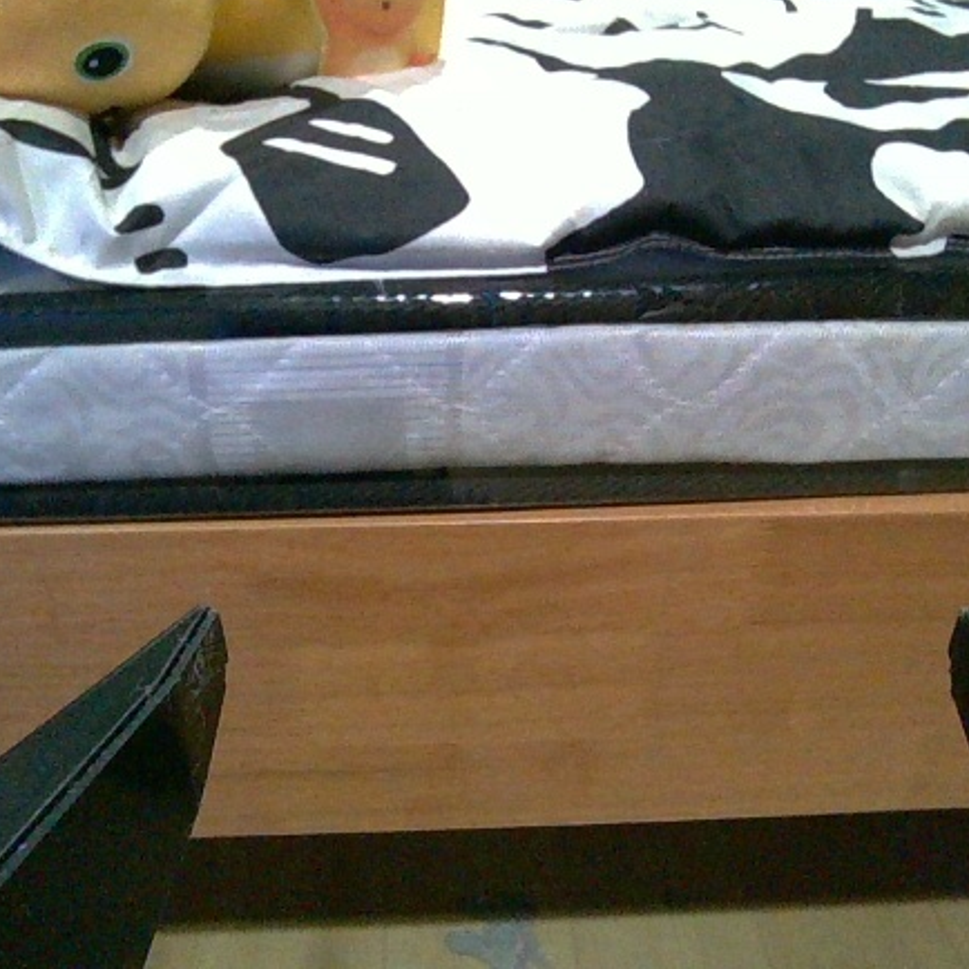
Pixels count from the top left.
<question>Is the orange-yellow plush animal near (x=79, y=3) positioned less than 540mm from the arm's fingertips? Answer yes or no.</question>
<answer>yes</answer>
